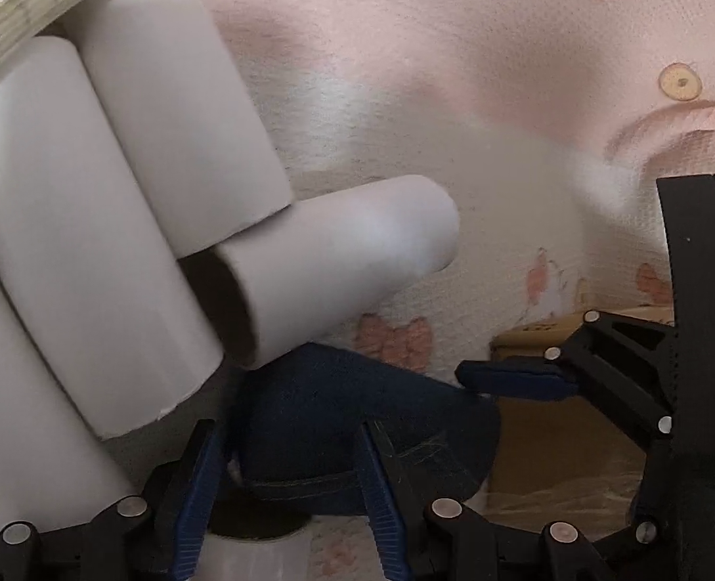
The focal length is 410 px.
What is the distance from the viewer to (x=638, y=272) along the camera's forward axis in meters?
0.410

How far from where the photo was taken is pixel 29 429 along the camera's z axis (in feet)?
0.217

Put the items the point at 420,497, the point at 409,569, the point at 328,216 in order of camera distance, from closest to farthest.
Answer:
the point at 409,569 → the point at 420,497 → the point at 328,216

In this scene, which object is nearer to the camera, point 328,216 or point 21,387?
point 21,387

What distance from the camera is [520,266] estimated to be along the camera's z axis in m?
0.265

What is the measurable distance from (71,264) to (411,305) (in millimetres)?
156

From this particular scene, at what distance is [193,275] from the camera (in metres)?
0.105

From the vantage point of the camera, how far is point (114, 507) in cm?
6.5

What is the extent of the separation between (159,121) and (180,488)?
0.298ft

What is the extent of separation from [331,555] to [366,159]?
0.191 meters

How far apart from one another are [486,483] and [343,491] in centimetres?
17.3

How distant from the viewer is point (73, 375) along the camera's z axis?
0.251 ft

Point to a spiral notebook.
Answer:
(39, 16)

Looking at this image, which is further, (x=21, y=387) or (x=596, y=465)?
(x=596, y=465)

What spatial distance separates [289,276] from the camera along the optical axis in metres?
0.109

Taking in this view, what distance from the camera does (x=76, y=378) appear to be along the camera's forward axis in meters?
0.077

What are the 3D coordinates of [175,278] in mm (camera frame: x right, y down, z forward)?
(-45, -4, 94)

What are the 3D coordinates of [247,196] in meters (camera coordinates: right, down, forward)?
(-0.029, -0.025, 0.102)
